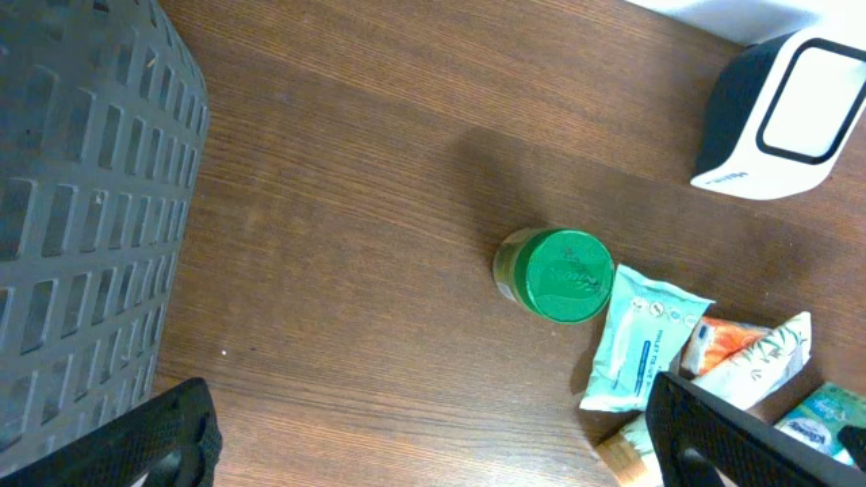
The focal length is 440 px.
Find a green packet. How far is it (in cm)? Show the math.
Pixel: (654, 311)
Edge pixels: (614, 411), (666, 283)
Span in the image = √((666 − 614)² + (411 − 283)²) = 138 px
Real span ≈ 12.2 cm
Depth = focal length × real span ÷ span in the image = 440 × 12.2 ÷ 138 = 38.9 cm
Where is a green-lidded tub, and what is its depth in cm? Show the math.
Pixel: (551, 261)
Edge pixels: (554, 229), (554, 319)
Span in the image = 319 − 229 = 90 px
Real span ≈ 6.4 cm
Depth = focal length × real span ÷ span in the image = 440 × 6.4 ÷ 90 = 31.3 cm
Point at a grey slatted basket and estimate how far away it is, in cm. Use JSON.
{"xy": [103, 92], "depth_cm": 17.8}
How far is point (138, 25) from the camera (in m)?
0.194
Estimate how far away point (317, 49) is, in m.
0.356
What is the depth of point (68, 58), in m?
0.153
